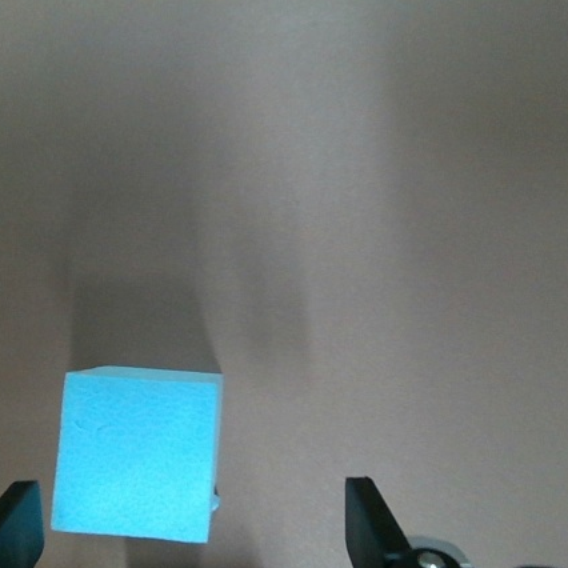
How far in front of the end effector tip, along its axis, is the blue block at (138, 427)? 33mm along the approach axis.
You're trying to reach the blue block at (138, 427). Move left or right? Looks like left.
